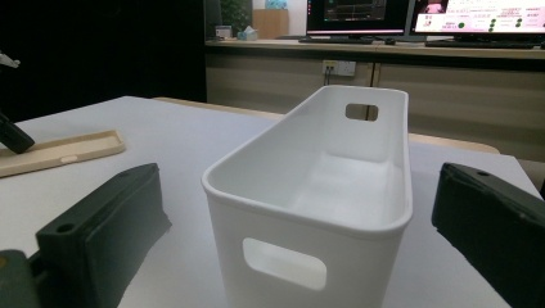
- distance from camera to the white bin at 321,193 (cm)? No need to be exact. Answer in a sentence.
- It's 30 cm away.
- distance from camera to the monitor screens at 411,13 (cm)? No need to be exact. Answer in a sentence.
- It's 154 cm away.
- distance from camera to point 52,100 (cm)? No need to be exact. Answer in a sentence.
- It's 129 cm away.
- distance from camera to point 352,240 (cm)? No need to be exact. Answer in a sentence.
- It's 11 cm away.
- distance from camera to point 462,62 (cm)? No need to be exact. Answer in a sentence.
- It's 97 cm away.
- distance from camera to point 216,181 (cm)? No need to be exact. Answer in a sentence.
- It's 15 cm away.
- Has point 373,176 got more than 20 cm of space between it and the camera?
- yes
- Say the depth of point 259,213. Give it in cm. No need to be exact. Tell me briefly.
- Roughly 12 cm.
